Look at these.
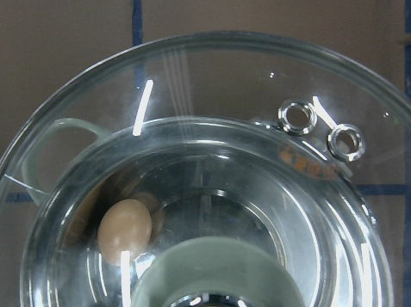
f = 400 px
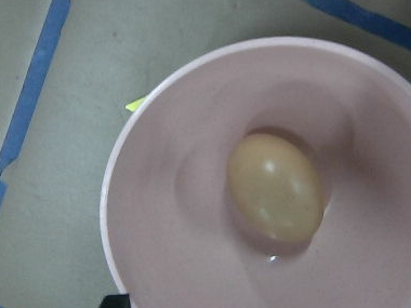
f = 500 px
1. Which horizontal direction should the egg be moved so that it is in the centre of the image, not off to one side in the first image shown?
Right
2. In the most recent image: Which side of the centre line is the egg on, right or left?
Right
